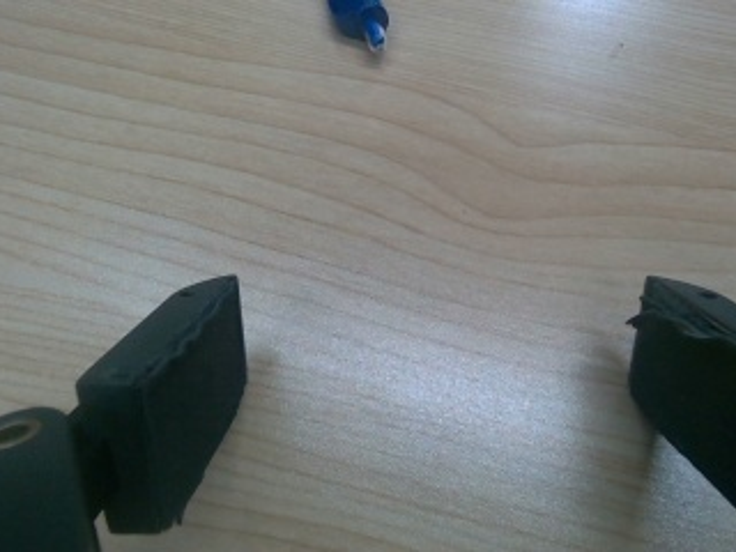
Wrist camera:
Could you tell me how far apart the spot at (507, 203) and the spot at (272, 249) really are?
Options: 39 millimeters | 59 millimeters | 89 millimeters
59 millimeters
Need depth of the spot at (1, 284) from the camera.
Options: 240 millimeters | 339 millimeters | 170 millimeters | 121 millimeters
121 millimeters
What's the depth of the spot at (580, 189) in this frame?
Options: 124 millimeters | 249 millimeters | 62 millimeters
124 millimeters
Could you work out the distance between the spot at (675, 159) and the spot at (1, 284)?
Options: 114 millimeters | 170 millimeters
170 millimeters
